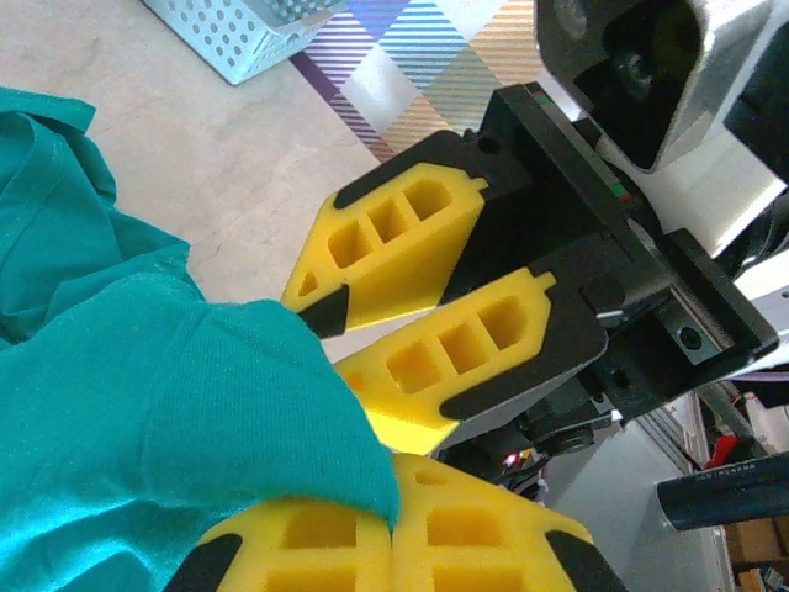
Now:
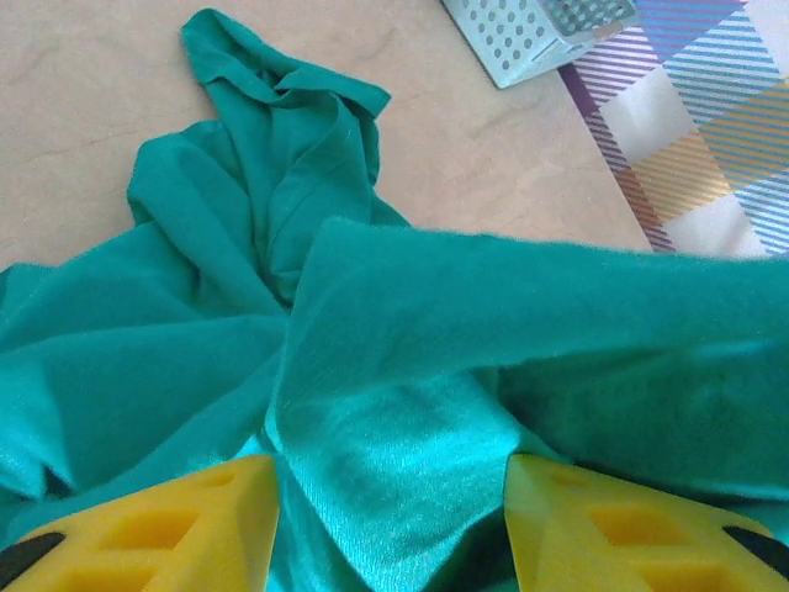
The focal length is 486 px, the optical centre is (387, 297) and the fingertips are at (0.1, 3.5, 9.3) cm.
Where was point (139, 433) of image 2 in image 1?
out of view
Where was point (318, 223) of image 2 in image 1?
[52, 252]
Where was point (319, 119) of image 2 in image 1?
[17, 142]
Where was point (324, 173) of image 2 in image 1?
[42, 198]
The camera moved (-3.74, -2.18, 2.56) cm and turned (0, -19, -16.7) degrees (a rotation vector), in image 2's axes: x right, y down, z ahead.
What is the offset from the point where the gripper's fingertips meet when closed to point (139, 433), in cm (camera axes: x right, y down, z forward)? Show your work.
Match in image 1: out of view, so can't triangulate
Depth by eye ≈ 18.9 cm
Right of the camera = (x − centre x) × depth ÷ focal length = (139 − 387) × 18.9 ÷ 486 = -9.6 cm
Down from the camera = (y − centre y) × depth ÷ focal length = (433 − 297) × 18.9 ÷ 486 = 5.3 cm
From the fingertips = (right, down, depth) − fingertips = (-9.6, 5.3, 18.9) − (0.1, 3.5, 9.3) = (-9.7, 1.8, 9.6) cm
If I closed now, would that point be between the fingertips? no
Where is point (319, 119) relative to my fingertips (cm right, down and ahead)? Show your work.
Match in image 1: (17, 142)
Lens distortion: too large to triangulate
Depth by eye ≈ 30.3 cm
Right of the camera = (x − centre x) × depth ÷ focal length = (319 − 387) × 30.3 ÷ 486 = -4.2 cm
Down from the camera = (y − centre y) × depth ÷ focal length = (119 − 297) × 30.3 ÷ 486 = -11.1 cm
From the fingertips = (right, down, depth) − fingertips = (-4.2, -11.1, 30.3) − (0.1, 3.5, 9.3) = (-4.3, -14.6, 21.0) cm
If I closed now, would that point be between the fingertips? no
